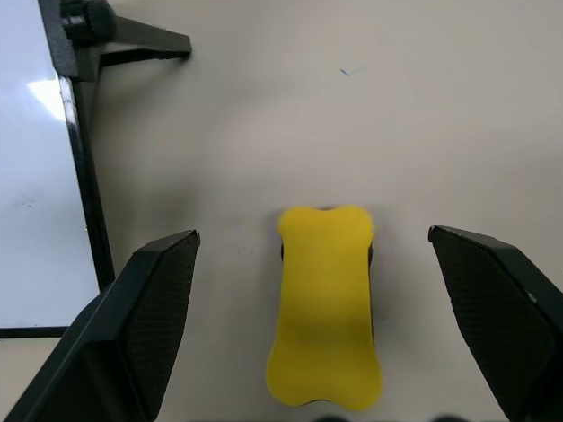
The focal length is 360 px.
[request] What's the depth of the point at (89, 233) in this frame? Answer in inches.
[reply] Roughly 4.7 in.
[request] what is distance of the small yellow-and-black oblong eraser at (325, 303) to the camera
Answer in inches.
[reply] Roughly 4.7 in.
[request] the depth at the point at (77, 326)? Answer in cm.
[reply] Roughly 6.0 cm.
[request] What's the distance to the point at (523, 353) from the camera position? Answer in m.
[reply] Roughly 0.067 m.
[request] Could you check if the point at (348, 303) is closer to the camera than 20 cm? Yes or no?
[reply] Yes.
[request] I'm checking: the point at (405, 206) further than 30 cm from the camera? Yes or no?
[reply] No.
